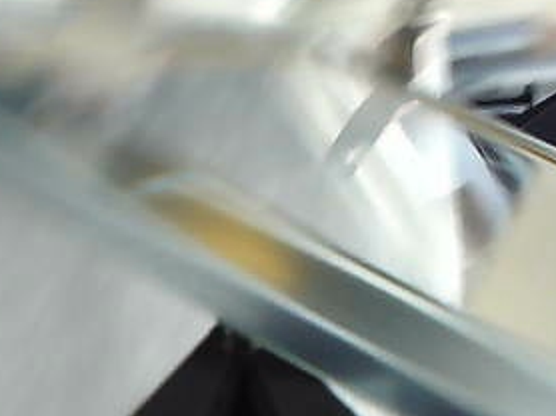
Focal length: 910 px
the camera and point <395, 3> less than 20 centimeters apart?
No
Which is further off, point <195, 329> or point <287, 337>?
Point <195, 329>
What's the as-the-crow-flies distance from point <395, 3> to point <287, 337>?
Roughly 25.2 centimeters
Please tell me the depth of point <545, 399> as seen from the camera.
Roughly 12.7 centimeters
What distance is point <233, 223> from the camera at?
Roughly 13.8 centimeters
